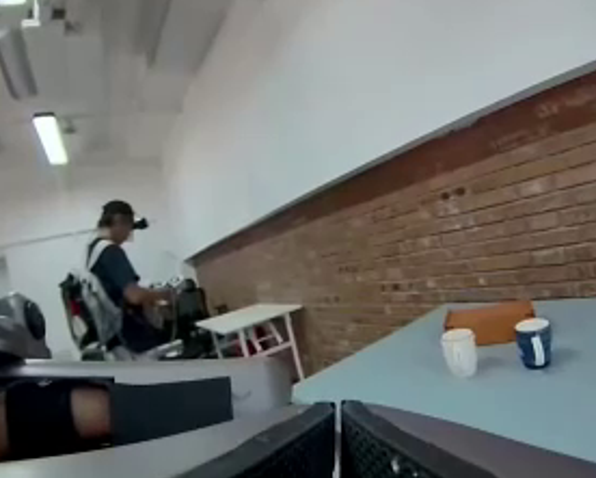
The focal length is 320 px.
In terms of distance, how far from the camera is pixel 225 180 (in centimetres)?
269.8

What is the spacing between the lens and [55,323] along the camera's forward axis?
3812 millimetres

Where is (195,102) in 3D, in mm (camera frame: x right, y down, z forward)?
(-1038, -1352, 3104)

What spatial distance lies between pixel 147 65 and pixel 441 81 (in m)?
2.822

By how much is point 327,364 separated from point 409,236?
1.187 metres

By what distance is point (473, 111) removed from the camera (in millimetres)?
896

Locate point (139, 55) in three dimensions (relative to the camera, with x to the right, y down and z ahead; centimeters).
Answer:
(-144.3, -162.8, 260.6)

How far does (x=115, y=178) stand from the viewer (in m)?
4.319

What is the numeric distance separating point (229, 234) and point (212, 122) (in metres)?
0.996

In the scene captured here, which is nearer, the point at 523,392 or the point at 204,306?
the point at 523,392

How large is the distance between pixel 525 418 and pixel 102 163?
5153 millimetres

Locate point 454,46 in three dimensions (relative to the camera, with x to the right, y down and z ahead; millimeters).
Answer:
(492, -630, 896)

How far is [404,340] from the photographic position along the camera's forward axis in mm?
978

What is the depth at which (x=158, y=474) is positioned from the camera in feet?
0.214

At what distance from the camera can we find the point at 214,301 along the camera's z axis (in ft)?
13.325

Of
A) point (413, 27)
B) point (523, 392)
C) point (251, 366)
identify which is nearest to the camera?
point (251, 366)

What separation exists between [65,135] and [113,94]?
817 mm

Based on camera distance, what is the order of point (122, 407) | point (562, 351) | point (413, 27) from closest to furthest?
point (122, 407) → point (562, 351) → point (413, 27)

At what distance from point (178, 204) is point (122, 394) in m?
4.436

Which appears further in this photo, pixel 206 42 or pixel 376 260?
pixel 206 42

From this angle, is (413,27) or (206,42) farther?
(206,42)

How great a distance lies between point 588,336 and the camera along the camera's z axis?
0.570 meters

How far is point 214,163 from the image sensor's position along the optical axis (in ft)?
9.346
